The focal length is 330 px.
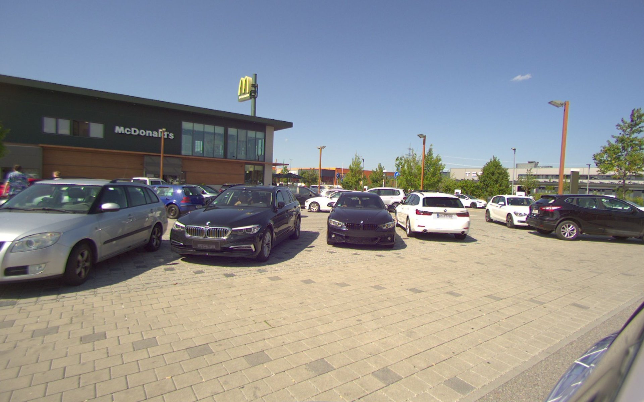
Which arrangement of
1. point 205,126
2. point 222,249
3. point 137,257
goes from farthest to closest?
point 205,126 > point 137,257 > point 222,249

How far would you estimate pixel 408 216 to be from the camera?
441 inches

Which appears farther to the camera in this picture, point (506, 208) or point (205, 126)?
point (205, 126)

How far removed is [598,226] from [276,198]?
35.8 ft

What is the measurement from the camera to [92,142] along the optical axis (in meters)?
32.6

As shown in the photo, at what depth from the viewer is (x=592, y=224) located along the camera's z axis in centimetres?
1127

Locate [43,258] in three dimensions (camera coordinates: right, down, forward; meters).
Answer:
(-3.49, 0.76, 4.24)

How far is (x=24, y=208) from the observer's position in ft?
16.1

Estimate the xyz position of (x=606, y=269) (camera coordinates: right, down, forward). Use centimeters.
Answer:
(598, 145, 689)

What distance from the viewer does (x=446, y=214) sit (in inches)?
391

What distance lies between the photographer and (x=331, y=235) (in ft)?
27.7

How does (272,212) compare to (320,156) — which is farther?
(320,156)

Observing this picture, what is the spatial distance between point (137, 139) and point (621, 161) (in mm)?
39205

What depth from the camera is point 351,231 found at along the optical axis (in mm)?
8169

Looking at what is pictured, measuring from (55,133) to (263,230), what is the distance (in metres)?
34.7

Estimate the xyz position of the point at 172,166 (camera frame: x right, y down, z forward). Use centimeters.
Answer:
(-1562, -311, 3584)

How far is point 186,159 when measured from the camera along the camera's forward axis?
37.7 m

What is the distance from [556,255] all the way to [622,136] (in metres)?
15.2

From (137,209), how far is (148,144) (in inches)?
1300

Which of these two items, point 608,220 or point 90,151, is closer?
point 608,220

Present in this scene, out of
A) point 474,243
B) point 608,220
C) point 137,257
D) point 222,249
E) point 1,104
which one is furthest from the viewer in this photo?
point 1,104

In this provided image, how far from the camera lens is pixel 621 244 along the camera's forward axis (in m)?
10.6

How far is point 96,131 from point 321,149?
2286 cm
